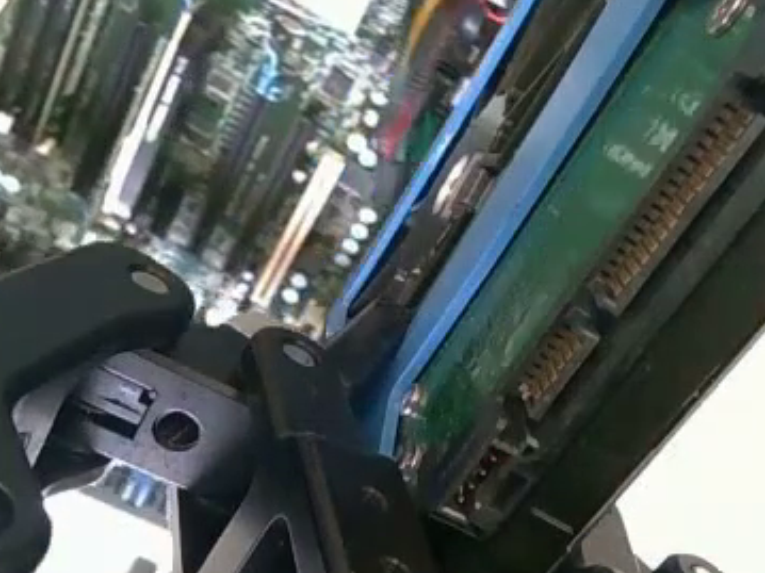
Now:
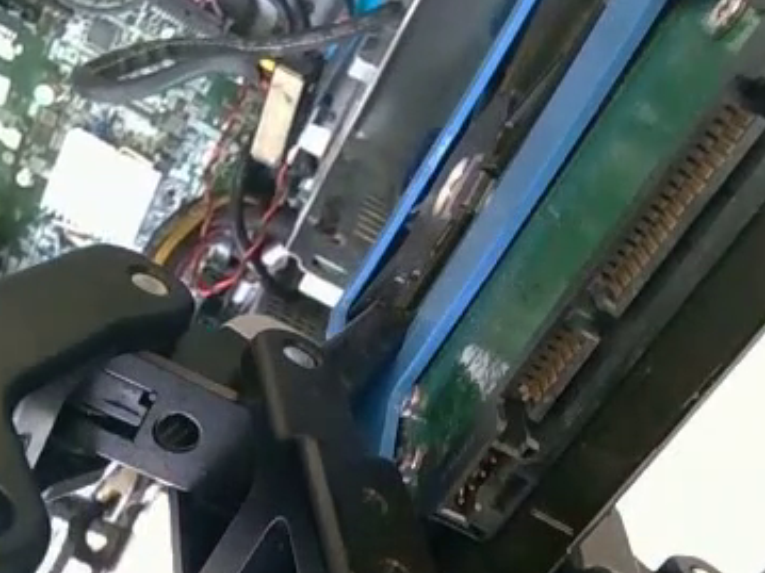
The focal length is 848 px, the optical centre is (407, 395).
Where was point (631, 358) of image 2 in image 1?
moved
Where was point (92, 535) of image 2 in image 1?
hidden
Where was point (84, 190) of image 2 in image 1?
out of view
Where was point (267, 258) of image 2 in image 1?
hidden
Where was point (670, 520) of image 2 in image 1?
out of view
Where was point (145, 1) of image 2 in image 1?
out of view
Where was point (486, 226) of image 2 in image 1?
moved
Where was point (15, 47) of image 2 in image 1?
out of view
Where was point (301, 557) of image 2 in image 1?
on the gripper
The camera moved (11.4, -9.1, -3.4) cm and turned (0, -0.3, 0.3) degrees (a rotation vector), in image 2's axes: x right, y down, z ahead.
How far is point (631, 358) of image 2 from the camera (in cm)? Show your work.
In image 1: it moved, so can't triangulate
Estimated depth ~ 10.3 cm
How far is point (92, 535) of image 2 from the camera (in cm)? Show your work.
In image 1: hidden, so can't triangulate
Estimated depth ~ 49.3 cm
